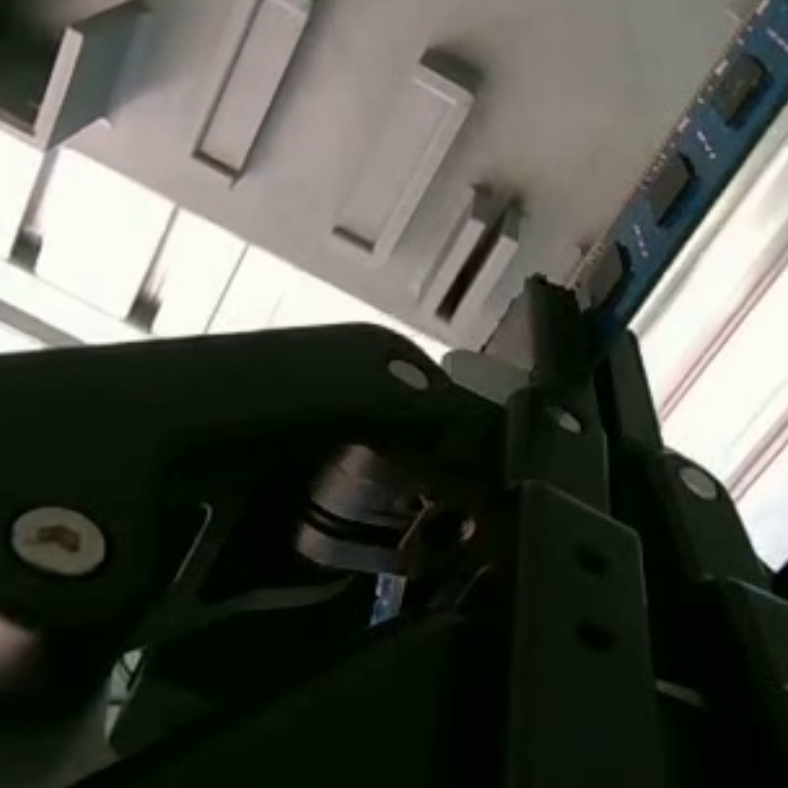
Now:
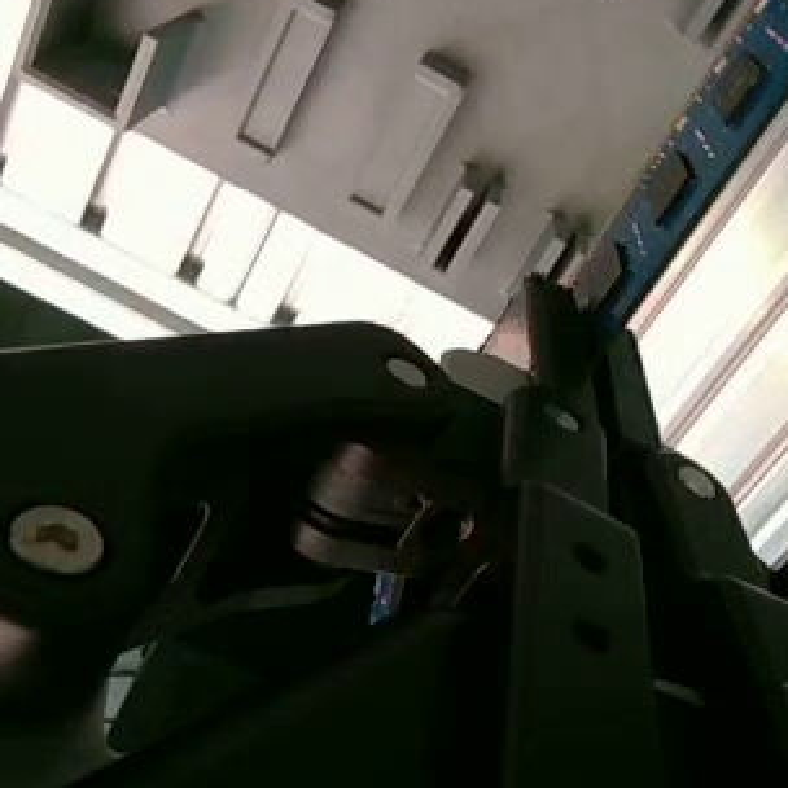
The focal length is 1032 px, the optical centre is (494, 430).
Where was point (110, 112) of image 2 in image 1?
[27, 126]
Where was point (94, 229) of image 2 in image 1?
[27, 264]
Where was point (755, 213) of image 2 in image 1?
out of view
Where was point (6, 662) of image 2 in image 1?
on the gripper
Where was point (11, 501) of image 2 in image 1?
on the gripper
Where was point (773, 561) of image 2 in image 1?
out of view
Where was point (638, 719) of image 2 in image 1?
on the gripper
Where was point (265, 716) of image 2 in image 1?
on the gripper
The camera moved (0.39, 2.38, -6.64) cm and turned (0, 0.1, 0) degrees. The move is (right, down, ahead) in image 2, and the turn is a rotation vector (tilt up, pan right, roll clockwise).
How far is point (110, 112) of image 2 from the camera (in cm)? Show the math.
Match in image 1: (27, 126)
Lens distortion: small
Without the rotation = (27, 126) rotated by (0, -0.1, 0) degrees = (25, 126)
Disparity in x = 25 − 110 = -85 px
Pixels from centre = 25 − 494 = -469 px
Depth = (focal length × move right − pixels from centre × move ahead) / disparity = (1032 × 0.39 − (-469) × (-6.64)) / (-85) = (402.48 − 3114.16) / (-85) = -2711.68 / (-85) = 31.9 cm
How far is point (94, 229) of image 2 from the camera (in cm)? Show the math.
Match in image 1: (27, 264)
Lens distortion: small
Without the rotation = (27, 264) rotated by (0, -0.1, 0) degrees = (25, 264)
Disparity in x = 25 − 94 = -69 px
Pixels from centre = 25 − 494 = -469 px
Depth = (focal length × move right − pixels from centre × move ahead) / disparity = (1032 × 0.39 − (-469) × (-6.64)) / (-69) = (402.48 − 3114.16) / (-69) = -2711.68 / (-69) = 39.3 cm
